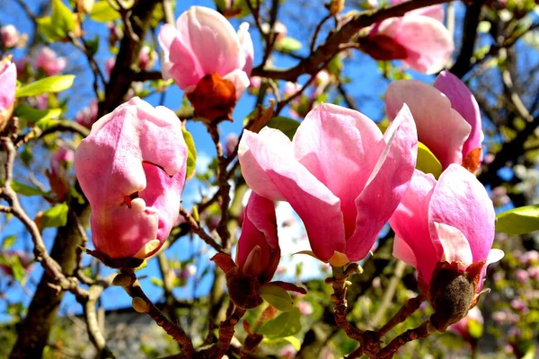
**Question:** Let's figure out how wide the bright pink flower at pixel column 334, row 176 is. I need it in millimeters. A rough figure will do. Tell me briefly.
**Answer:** Approximately 82 mm.

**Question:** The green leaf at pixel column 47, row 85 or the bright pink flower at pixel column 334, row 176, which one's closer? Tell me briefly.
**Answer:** The bright pink flower is the nearer one.

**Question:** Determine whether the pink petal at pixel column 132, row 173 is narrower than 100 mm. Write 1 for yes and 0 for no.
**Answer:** 1

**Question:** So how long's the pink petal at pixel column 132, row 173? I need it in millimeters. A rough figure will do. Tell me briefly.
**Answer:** 78 mm, roughly.

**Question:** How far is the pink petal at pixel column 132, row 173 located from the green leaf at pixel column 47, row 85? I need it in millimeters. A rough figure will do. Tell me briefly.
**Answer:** Somewhere around 235 mm.

